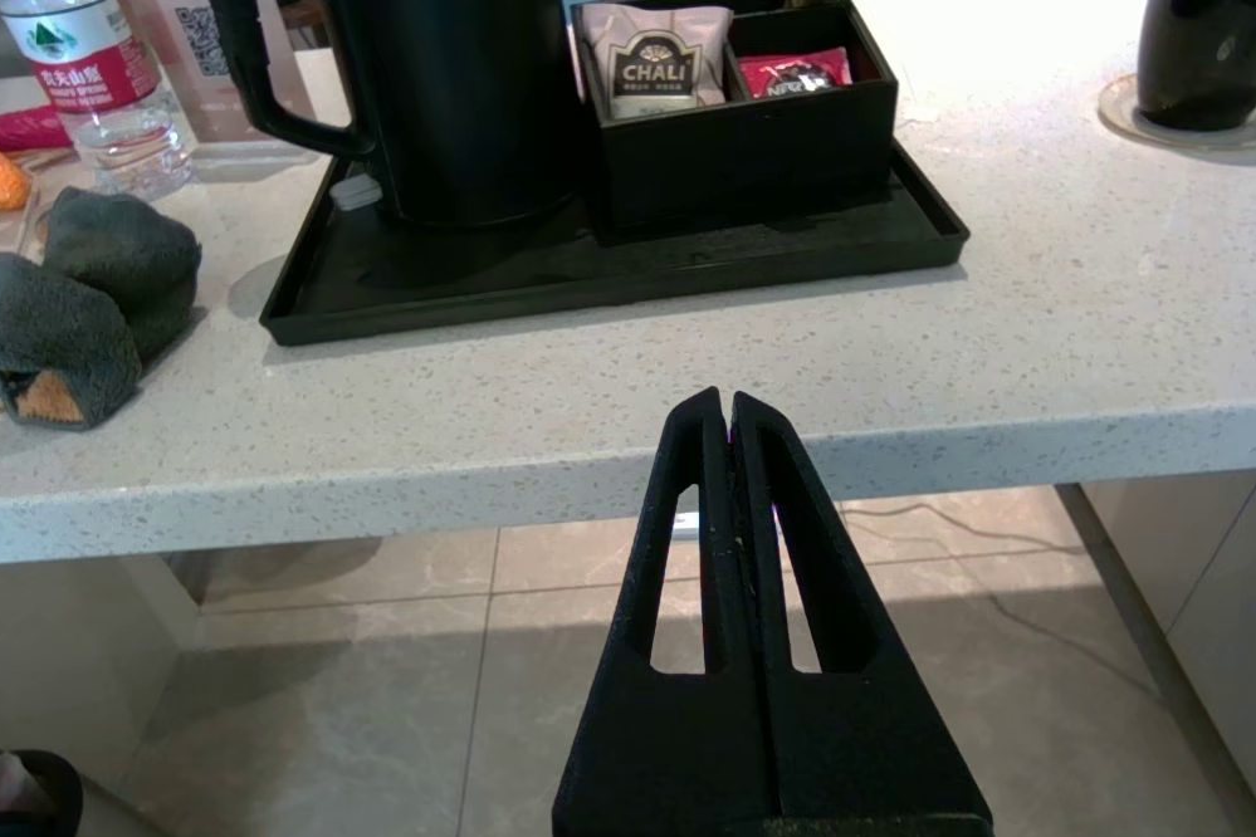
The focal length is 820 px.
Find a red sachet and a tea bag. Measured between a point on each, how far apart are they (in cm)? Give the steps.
Red sachet: pixel (797, 73), depth ≈ 48.5 cm
Tea bag: pixel (658, 45), depth ≈ 46.6 cm
Difference across the image ≈ 8.4 cm
Depth difference = 48.5 − 46.6 = 1.9 cm
Total distance = √(difference across the image² + depth difference²) = √(8.4² + 1.9²) = 8.6 cm
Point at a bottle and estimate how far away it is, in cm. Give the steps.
Location: (93, 64)
Edge pixels: (56, 110), (153, 56)
Size in the image = √((153 − 56)² + (110 − 56)²) = 111 px
True size ≈ 6.8 cm
Depth = focal length × true size / size in the image = 820 × 6.8 / 111 = 50.2 cm
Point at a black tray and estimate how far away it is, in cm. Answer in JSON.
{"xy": [379, 274], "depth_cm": 45.1}
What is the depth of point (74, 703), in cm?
103.4
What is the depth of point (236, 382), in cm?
40.1
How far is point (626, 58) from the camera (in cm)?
46.3
